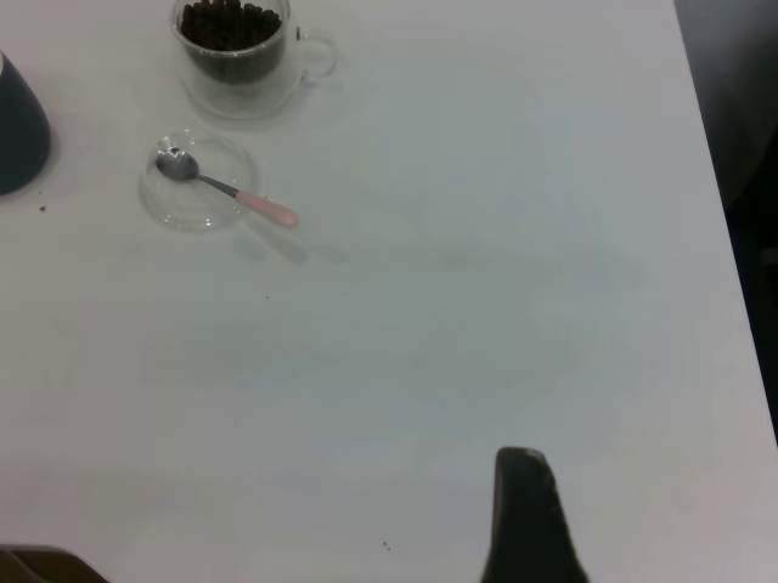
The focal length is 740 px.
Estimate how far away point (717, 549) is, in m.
0.441
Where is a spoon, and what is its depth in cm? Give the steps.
Location: (176, 164)
Edges: (158, 155), (295, 224)
Size in pixels = sqrt((295 - 158)^2 + (224 - 155)^2) = 153 px
Actual size: about 11.9 cm
Depth = focal length * actual size / size in pixels = 740 * 11.9 / 153 = 57.6 cm
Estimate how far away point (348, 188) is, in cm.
55.2
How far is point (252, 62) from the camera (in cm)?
55.2
